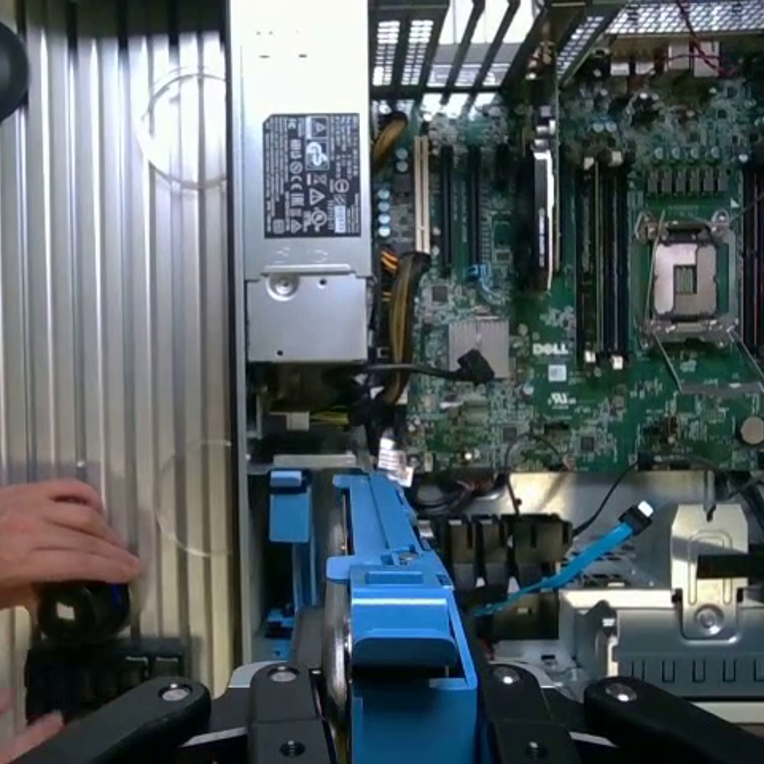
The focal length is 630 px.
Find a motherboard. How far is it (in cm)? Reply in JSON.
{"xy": [654, 338], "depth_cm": 46.5}
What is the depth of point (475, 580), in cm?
40.0
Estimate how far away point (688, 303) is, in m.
0.467
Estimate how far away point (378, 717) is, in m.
0.096
